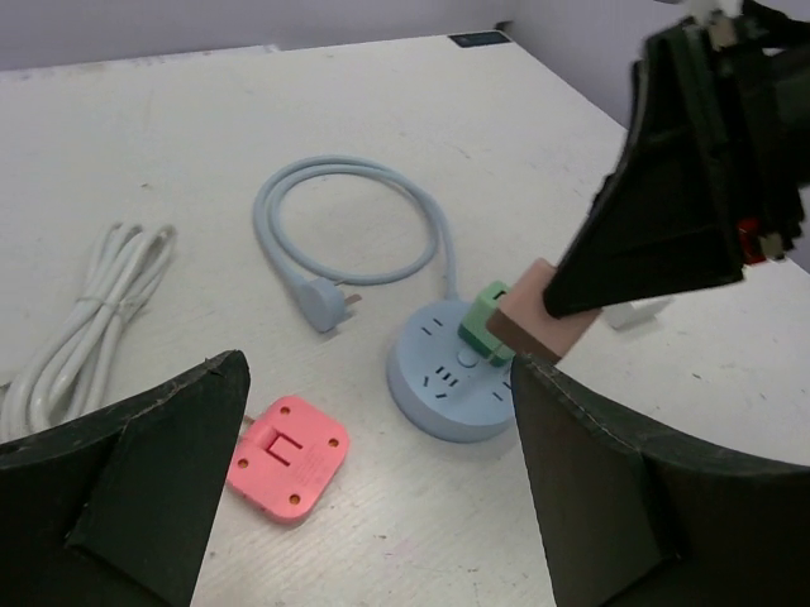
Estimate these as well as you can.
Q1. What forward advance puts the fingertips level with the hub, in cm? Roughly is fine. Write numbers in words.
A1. nine centimetres

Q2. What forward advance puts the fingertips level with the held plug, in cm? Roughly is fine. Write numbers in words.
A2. seven centimetres

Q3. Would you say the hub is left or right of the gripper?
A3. right

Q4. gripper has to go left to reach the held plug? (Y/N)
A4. N

